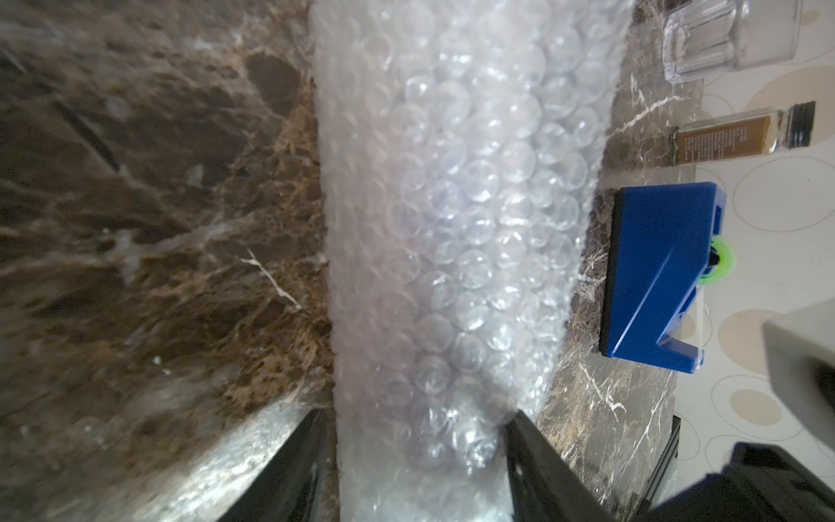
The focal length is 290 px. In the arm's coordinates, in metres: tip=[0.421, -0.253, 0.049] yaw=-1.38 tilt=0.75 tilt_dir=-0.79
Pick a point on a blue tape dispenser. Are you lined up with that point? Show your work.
Blue tape dispenser: at (655, 271)
Where the gripper would land, going straight down: (361, 381)
Gap right in the image ≈ 0.259 m
Gap up in the image ≈ 0.028 m
Image right, in the arm's axes = (cos(yaw), sin(yaw)) = (cos(-1.38), sin(-1.38)) = (0.190, -0.982)
Image up, in the arm's axes = (-sin(yaw), cos(yaw)) = (0.982, 0.190)
Move = gap right × image right + gap up × image up = 0.259 × (0.190, -0.982) + 0.028 × (0.982, 0.190) = (0.077, -0.249) m
Target = tip + move = (0.421, -0.253) + (0.077, -0.249) = (0.498, -0.502) m
Length of the move = √(0.077² + (-0.249)²) = 0.261 m
Lined up (within 0.02 m)? 0.261 ≥ 0.02, so no
